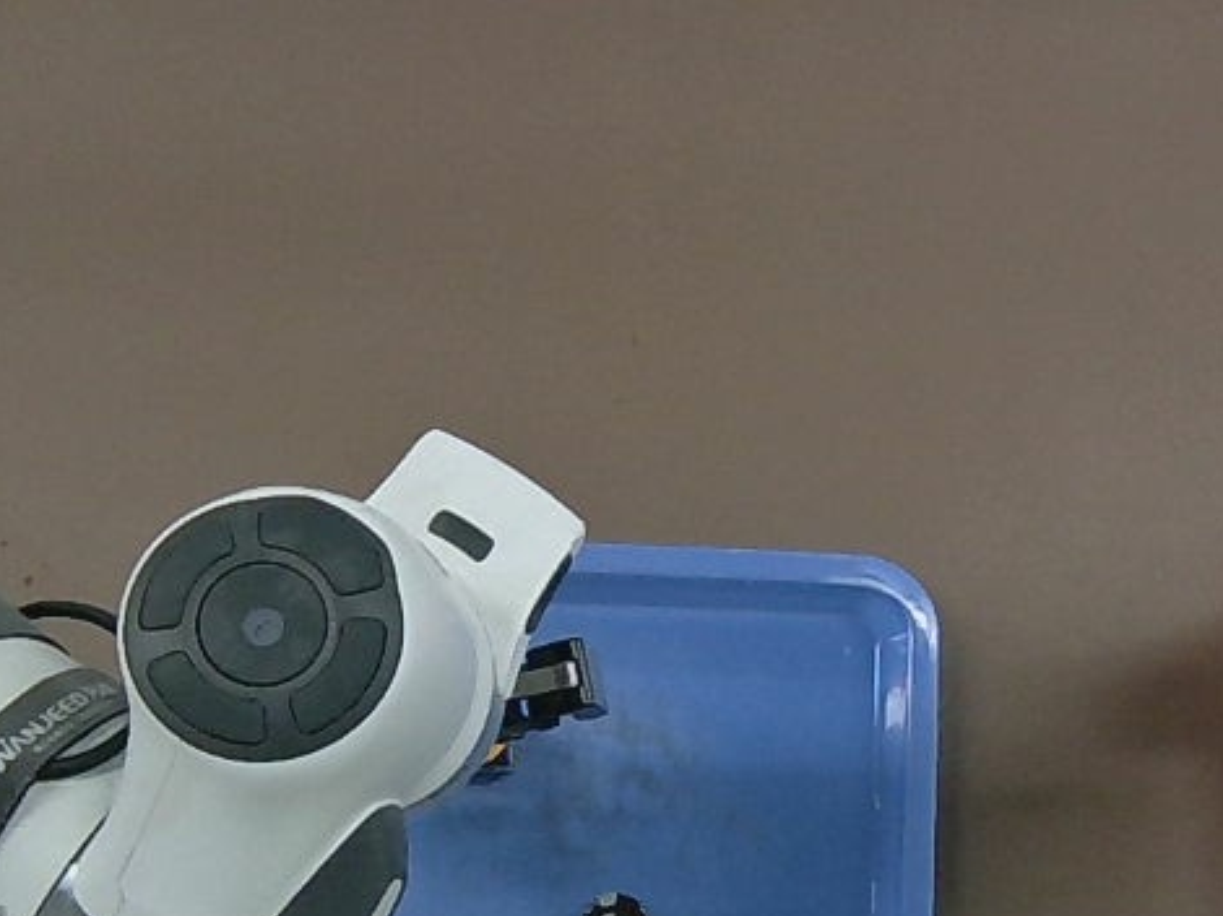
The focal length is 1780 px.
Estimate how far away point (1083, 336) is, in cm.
88.2
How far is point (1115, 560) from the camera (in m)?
0.87
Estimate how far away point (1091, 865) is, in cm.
84.9
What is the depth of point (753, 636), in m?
0.86
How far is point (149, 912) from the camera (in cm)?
45.9
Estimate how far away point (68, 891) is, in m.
0.47
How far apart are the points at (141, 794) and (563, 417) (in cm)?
47.0
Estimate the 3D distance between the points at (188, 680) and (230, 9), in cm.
57.8
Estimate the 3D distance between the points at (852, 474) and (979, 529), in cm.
6.8
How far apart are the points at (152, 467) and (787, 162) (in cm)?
34.9
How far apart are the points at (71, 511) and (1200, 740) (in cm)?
55.9
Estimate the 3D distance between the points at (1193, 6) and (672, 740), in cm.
45.3
